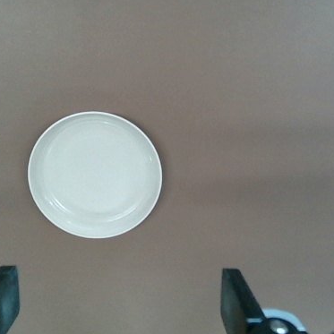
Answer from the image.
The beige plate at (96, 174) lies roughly 37.7 centimetres from the fingertips.
